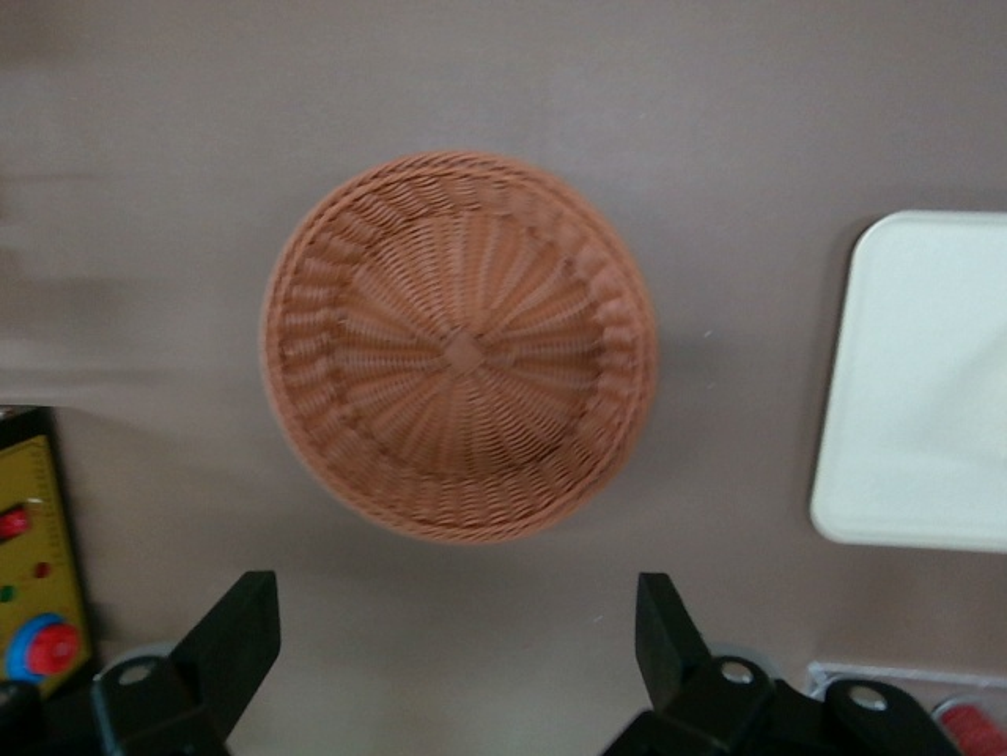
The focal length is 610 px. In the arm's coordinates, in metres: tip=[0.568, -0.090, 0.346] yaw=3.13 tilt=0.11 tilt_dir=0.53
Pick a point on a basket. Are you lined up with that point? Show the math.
Basket: at (457, 348)
Going straight down, the gripper lands at: (527, 360)
Offset right in the image: about -0.057 m
Offset up in the image: about 0.009 m
Image right, in the arm's axes = (cos(yaw), sin(yaw)) = (cos(3.13), sin(3.13)) = (-1.000, 0.012)
Image up, in the arm's axes = (-sin(yaw), cos(yaw)) = (-0.012, -1.000)
Move = offset right * image right + offset up * image up = -0.057 * (-1.000, 0.012) + 0.009 * (-0.012, -1.000) = (0.057, -0.010) m
New position = tip + move = (0.568, -0.090) + (0.057, -0.010) = (0.625, -0.100) m
Length of the move = sqrt(0.057^2 + (-0.010)^2) = 0.058 m
Lined up (within 0.02 m)? 0.058 >= 0.02, so no
